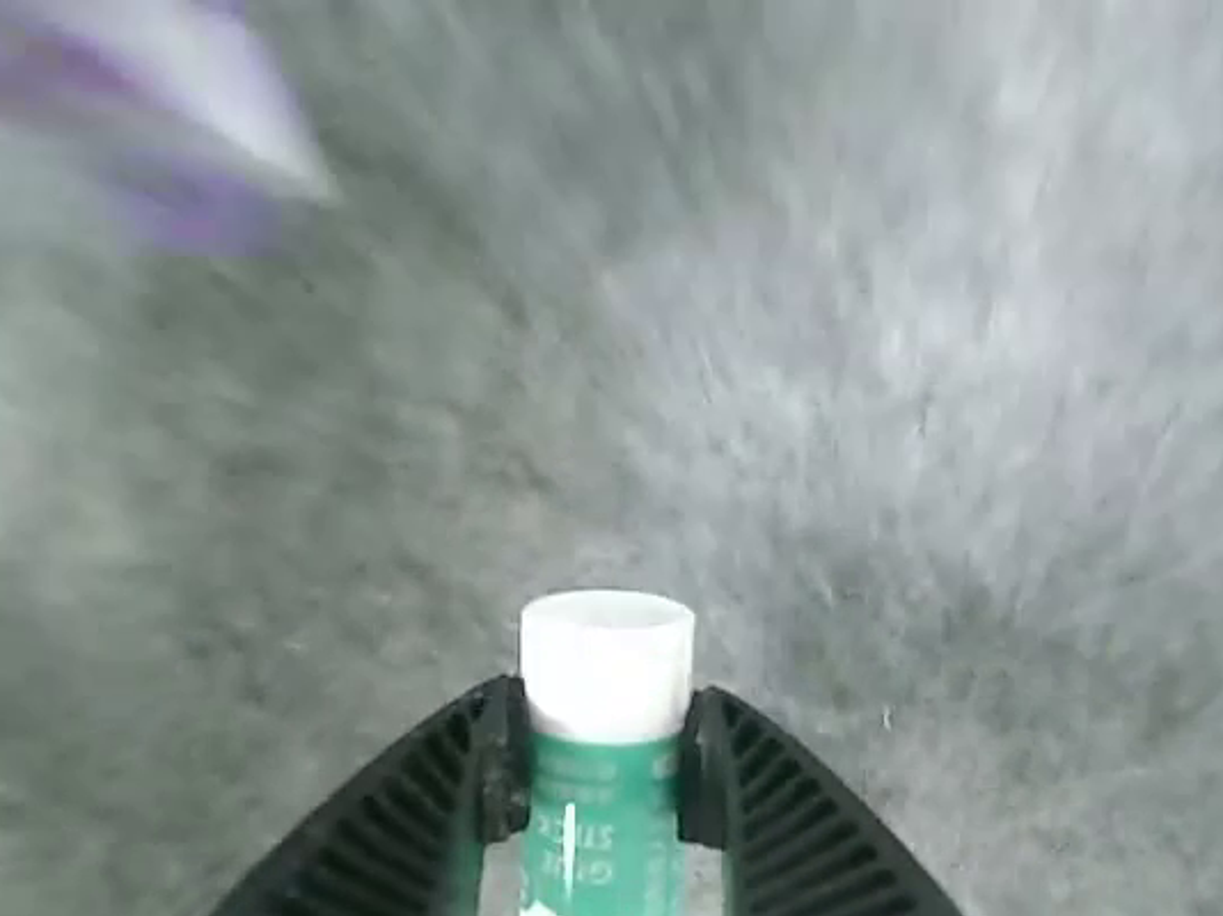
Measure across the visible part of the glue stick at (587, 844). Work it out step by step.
Physical span ≈ 1.8 cm
Endpoints: (525, 844), (676, 846)
Span in pixels = √((676 - 525)² + (846 - 844)²) = 151 px
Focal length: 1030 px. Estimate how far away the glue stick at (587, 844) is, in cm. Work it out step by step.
Depth = focal length × physical span / span in pixels = 1030 × 1.8 / 151 = 12.3 cm
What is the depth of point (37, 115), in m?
0.18
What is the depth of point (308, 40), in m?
0.18
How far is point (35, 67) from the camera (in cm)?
17.9
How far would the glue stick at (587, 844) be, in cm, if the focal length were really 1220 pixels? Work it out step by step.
Depth = focal length × physical span / span in pixels = 1220 × 1.8 / 151 = 14.5 cm
